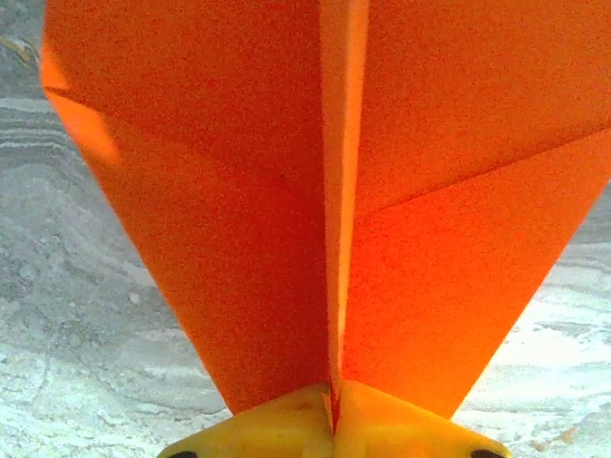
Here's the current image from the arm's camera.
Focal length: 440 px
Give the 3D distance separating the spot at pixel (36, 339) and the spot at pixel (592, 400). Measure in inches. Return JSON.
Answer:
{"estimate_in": 5.5}
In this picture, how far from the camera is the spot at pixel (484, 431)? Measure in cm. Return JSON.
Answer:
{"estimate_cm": 11.1}
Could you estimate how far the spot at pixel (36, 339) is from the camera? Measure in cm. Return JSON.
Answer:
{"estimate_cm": 10.6}
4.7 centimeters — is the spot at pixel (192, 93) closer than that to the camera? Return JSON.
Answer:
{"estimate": false}
